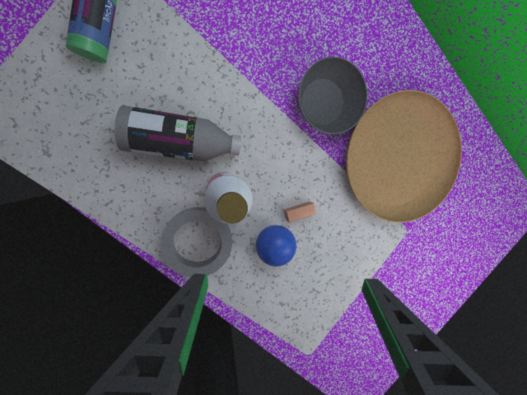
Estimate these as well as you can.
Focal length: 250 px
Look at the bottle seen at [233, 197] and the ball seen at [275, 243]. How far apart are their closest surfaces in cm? 6.0
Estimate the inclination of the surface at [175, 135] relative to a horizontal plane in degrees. 2
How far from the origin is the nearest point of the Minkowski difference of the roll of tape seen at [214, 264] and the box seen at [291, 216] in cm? 9.8
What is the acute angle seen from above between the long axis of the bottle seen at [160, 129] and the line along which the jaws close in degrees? 6
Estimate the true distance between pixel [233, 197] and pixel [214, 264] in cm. 20.0
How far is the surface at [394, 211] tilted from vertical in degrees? 60
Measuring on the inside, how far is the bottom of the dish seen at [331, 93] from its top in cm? 4.0
